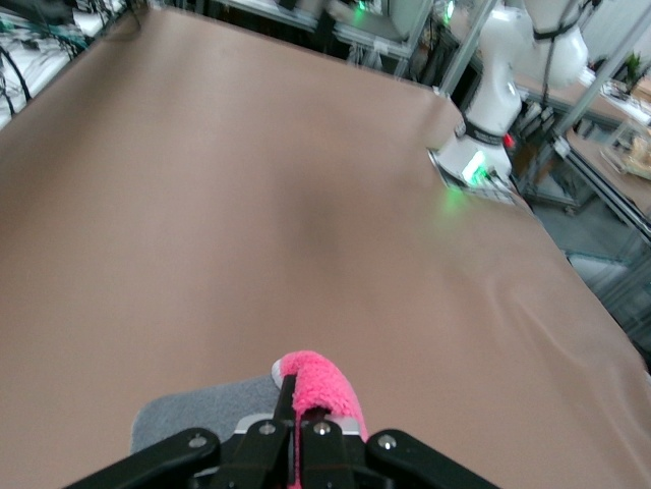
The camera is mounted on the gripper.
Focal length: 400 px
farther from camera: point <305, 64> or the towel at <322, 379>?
point <305, 64>
